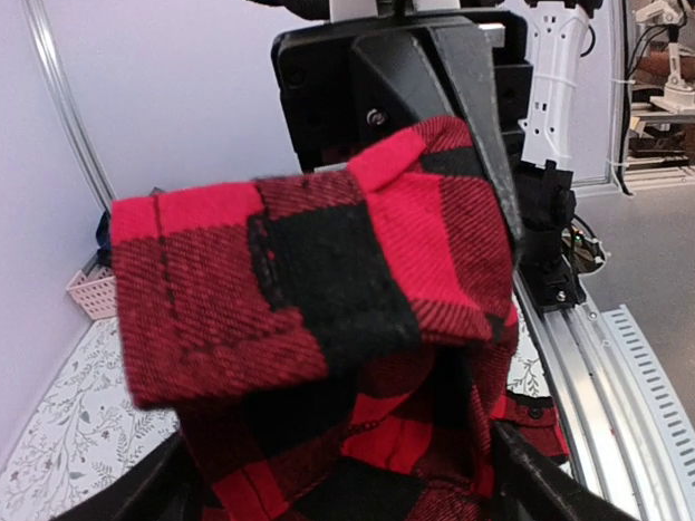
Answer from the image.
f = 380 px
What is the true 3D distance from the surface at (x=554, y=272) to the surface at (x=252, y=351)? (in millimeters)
481 mm
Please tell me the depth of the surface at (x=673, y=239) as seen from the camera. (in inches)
17 in
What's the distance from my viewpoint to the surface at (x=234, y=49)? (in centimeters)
54 cm
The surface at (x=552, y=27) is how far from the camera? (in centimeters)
32 cm
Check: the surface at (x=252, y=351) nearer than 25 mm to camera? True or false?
false
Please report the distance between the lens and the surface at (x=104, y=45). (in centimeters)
53 cm
